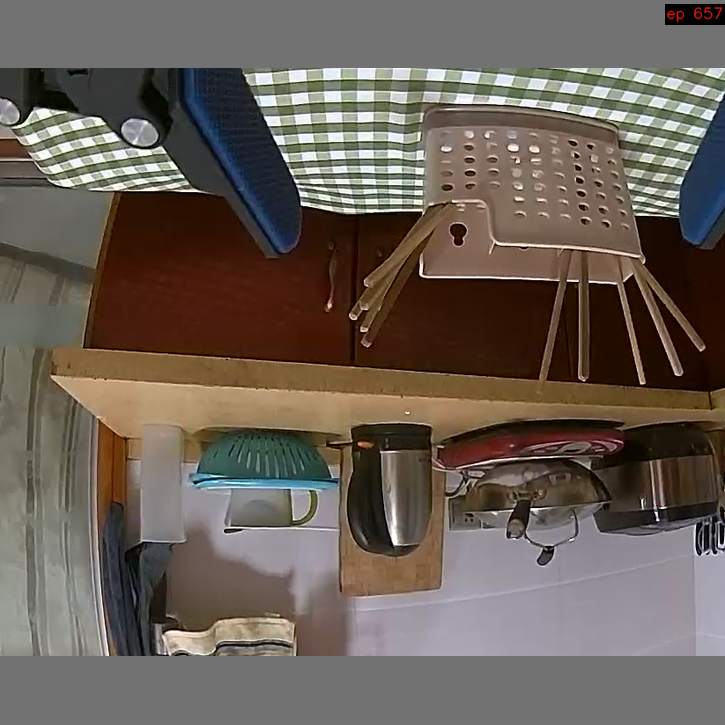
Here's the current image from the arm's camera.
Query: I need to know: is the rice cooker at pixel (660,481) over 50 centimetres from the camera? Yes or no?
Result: Yes.
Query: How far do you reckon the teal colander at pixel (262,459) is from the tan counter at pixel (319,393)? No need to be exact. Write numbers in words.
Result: Thirty centimetres.
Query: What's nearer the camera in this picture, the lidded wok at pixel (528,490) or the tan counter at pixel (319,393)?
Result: The tan counter.
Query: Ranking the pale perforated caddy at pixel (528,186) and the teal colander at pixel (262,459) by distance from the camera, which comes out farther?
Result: The teal colander.
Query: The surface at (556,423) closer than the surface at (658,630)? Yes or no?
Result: Yes.
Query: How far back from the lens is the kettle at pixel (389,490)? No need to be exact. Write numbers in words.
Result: Ninety-two centimetres.
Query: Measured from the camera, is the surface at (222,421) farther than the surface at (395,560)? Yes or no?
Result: No.
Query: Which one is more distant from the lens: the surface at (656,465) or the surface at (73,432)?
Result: The surface at (73,432).
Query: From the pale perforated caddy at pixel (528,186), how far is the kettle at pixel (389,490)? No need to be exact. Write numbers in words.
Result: Sixty-three centimetres.
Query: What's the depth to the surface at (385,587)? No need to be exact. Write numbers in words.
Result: One hundred twenty centimetres.
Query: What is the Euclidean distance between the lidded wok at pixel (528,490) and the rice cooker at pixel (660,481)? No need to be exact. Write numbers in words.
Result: Thirty-two centimetres.
